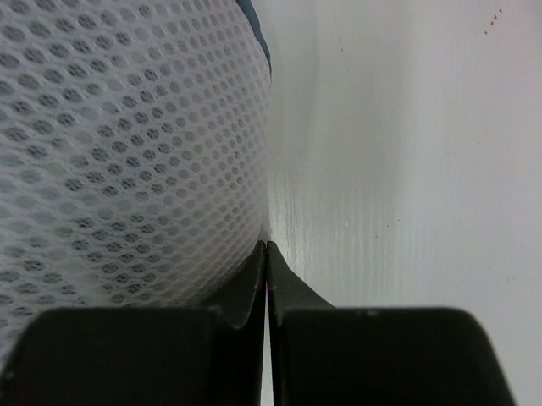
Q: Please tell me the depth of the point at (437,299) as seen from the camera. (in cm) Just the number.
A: 17.5
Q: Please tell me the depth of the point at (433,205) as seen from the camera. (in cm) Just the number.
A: 16.7
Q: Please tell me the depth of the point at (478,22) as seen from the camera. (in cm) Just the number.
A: 15.8
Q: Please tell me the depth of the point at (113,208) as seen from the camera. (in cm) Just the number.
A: 7.4
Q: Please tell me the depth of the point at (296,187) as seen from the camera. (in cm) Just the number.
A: 15.4
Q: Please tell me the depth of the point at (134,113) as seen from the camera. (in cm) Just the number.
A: 7.3
